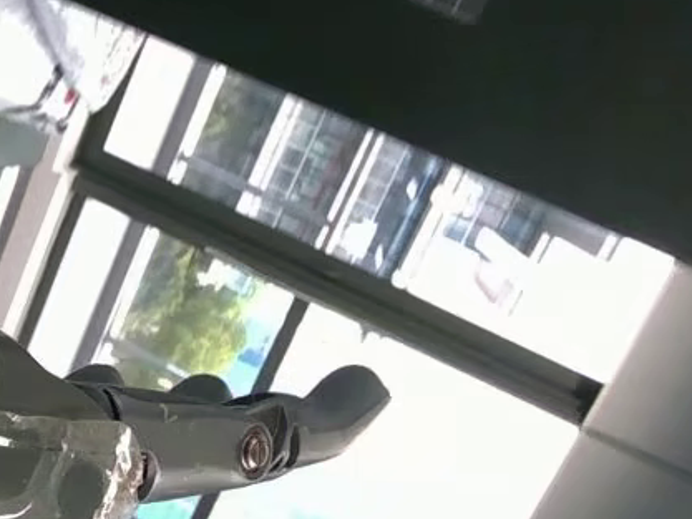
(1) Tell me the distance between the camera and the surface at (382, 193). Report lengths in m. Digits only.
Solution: 2.77
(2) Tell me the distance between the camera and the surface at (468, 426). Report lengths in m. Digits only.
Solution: 2.83
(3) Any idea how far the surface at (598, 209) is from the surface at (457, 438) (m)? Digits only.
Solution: 2.64
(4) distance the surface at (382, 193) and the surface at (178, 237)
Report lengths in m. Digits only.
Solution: 0.79
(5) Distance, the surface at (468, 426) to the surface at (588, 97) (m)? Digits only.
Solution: 2.64
